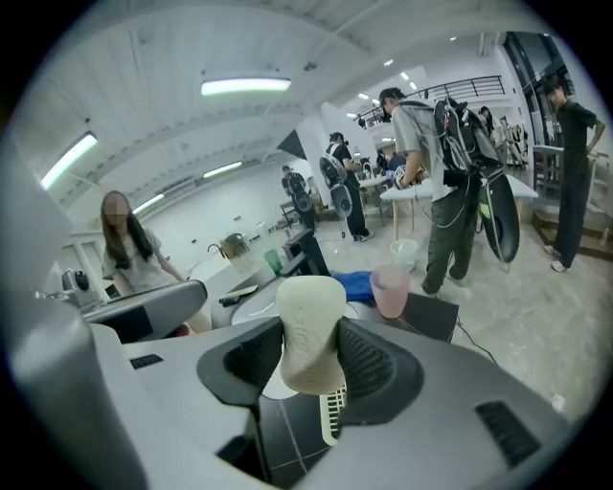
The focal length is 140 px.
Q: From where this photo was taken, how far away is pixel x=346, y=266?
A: Around 1.94 metres.
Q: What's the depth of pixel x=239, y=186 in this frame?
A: It's 4.78 metres away.
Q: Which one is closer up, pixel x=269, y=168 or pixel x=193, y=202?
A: Pixel x=193, y=202.
